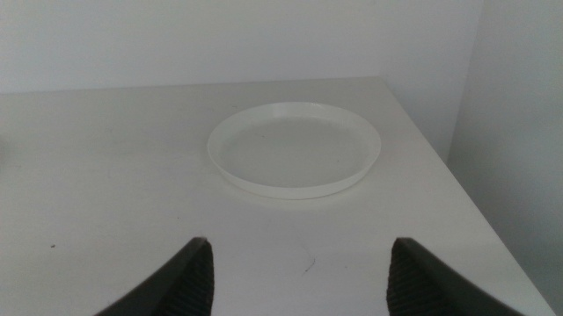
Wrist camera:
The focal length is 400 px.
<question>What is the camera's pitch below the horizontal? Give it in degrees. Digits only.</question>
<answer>32</answer>
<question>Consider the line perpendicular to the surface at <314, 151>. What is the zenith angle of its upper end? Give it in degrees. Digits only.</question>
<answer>1</answer>
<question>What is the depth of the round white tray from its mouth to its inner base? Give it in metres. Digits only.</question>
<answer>0.016</answer>
